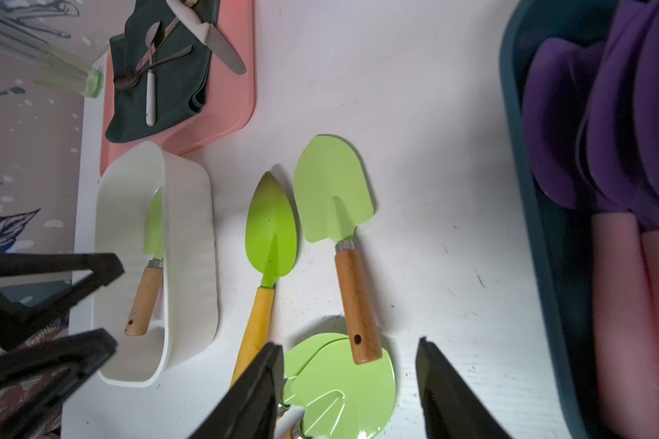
Treating the image as a 2D array with row 0 at the bottom, is the yellow handle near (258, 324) in a higher-numbered row than the shovel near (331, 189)?
Answer: no
A stop to keep the yellow handle from being shoved away by the gripper should go on which side of the yellow handle, left or right, in the camera's view?
Answer: left
